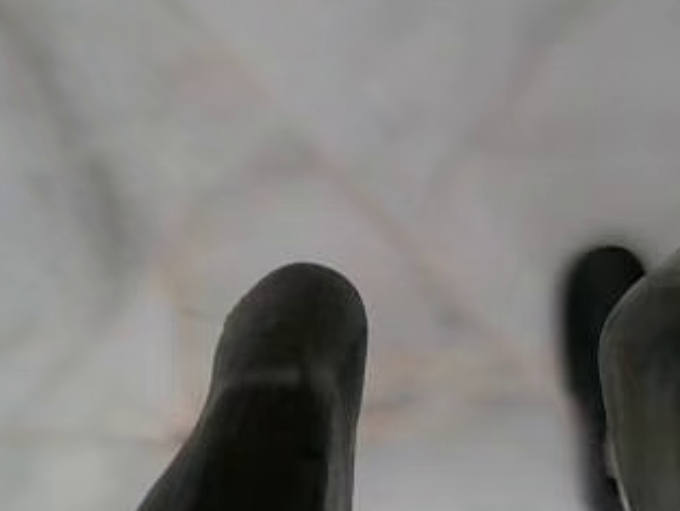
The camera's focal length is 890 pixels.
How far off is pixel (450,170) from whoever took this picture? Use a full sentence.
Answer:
The z-distance from the camera to pixel (450,170) is 63.0 cm.
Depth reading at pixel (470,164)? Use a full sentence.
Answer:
Looking through the camera, pixel (470,164) is about 62.6 cm away.
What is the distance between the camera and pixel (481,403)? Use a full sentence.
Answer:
The camera depth at pixel (481,403) is 63.6 cm.
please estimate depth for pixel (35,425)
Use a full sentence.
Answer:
In camera coordinates, pixel (35,425) has a depth of 73.7 cm.
